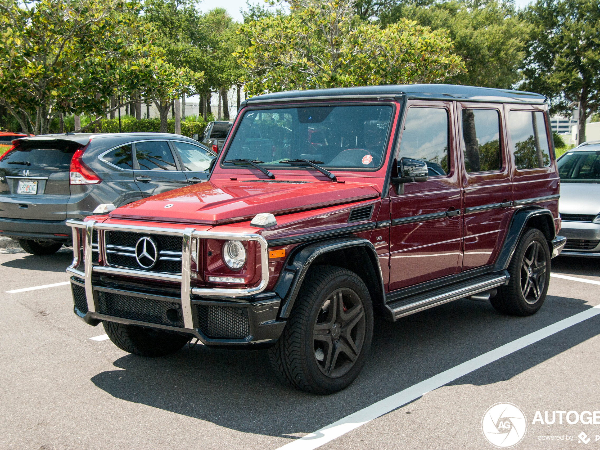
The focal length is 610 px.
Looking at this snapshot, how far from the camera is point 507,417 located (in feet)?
12.3

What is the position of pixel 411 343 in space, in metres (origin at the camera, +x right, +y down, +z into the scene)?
(0.95, 1.01, 5.17)

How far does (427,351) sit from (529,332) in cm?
115

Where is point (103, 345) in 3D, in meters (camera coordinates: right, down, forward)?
(-1.64, 1.00, 5.12)

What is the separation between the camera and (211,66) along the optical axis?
3883cm

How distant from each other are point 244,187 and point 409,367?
1.83 meters

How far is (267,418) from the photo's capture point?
3.68 metres

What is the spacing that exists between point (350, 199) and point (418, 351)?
155cm

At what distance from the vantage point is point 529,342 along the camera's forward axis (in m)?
5.17

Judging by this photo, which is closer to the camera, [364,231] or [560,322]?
[364,231]

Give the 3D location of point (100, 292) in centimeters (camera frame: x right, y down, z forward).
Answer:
(-128, 43, 394)

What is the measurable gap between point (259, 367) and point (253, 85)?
14.1 metres

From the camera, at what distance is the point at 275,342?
3590mm

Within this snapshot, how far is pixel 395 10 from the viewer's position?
44.5m

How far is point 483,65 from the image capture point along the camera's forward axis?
41.0m

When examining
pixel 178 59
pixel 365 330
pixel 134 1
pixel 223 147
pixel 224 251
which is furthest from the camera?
pixel 178 59

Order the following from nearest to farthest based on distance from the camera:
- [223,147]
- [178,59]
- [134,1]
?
[223,147] → [134,1] → [178,59]

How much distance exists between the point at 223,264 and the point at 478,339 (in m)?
2.75

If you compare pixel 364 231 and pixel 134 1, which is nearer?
pixel 364 231

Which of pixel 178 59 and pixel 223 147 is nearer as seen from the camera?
pixel 223 147

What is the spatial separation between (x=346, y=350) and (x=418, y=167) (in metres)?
1.41

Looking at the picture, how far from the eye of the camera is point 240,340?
3.49m

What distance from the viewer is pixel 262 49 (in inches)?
708
